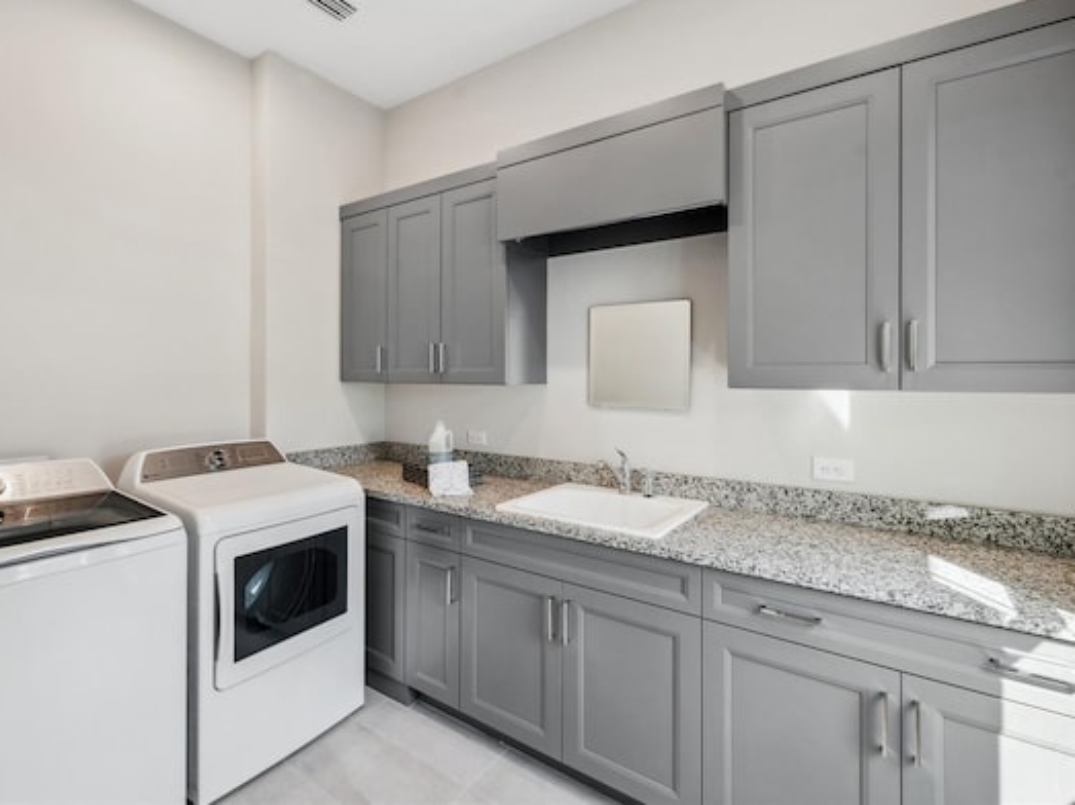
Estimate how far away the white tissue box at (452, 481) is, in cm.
236.3
